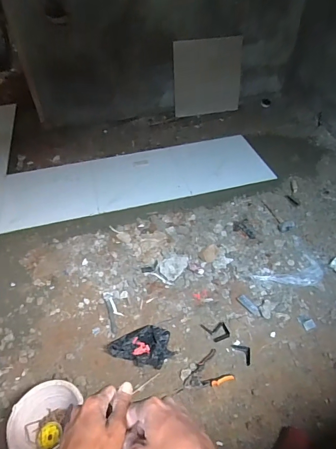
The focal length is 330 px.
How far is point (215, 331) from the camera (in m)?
1.528
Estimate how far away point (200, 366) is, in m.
1.379
